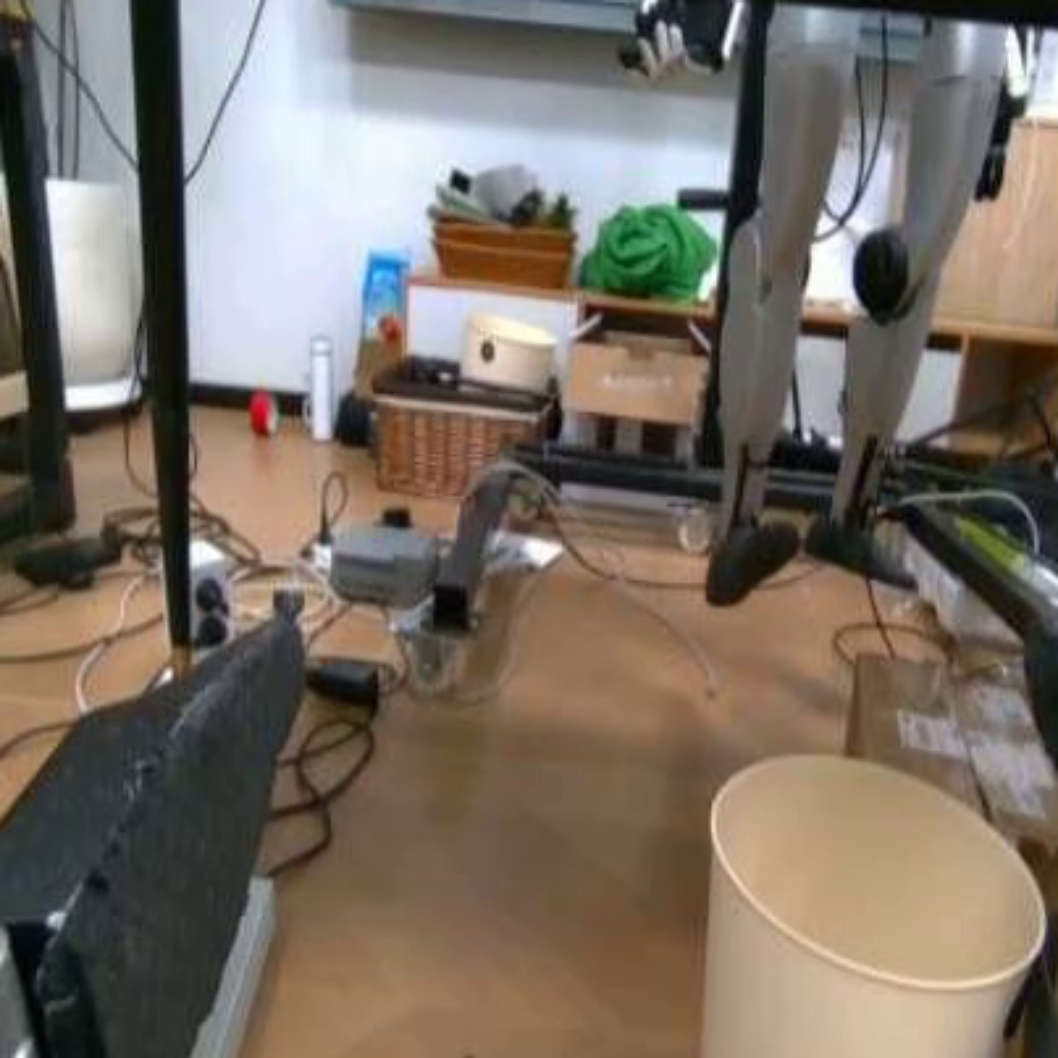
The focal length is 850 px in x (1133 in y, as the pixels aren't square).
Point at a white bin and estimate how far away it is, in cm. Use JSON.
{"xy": [878, 922], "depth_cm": 68.4}
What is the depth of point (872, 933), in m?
0.687
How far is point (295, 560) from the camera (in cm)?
166.4
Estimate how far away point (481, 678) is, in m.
1.379
